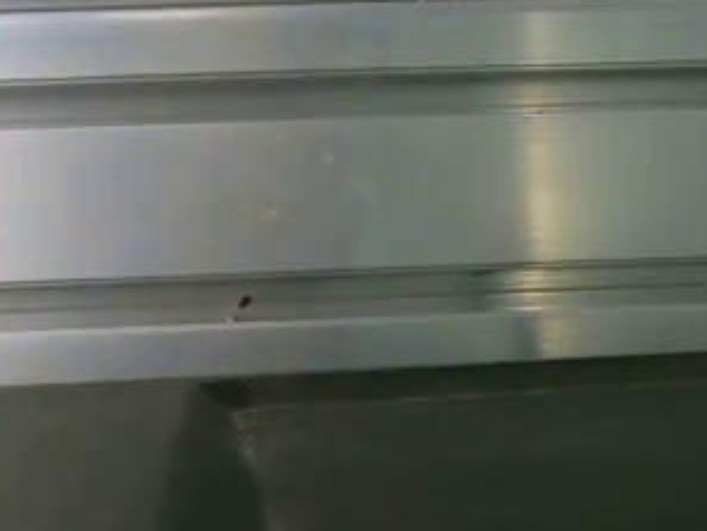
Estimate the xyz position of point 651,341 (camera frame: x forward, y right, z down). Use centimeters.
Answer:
(22.3, 6.7, 1.8)

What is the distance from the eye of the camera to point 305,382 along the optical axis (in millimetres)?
210

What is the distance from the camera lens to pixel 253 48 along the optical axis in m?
0.194

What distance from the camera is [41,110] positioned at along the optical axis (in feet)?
0.623

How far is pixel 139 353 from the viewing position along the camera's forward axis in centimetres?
20.7

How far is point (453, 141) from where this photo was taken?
21.1cm

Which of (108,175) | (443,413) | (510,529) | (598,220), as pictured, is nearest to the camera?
(510,529)

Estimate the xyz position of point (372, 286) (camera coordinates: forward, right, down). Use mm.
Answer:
(215, 4, 5)

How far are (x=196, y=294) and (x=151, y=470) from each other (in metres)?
0.057

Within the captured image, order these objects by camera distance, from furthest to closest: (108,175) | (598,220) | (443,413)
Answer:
(598,220), (108,175), (443,413)

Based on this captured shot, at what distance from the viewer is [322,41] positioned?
0.196m

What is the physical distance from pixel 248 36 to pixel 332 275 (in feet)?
0.180

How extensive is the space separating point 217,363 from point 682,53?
0.389 feet

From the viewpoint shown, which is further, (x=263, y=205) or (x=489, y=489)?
(x=263, y=205)

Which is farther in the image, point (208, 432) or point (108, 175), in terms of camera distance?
point (108, 175)

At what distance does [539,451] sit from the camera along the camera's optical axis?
0.171m

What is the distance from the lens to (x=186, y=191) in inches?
7.94

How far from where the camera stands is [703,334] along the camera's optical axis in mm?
225

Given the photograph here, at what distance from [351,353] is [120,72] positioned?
79 mm

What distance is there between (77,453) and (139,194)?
0.062 meters

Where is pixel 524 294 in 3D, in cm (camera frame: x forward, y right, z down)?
(21.9, 3.8, 0.7)
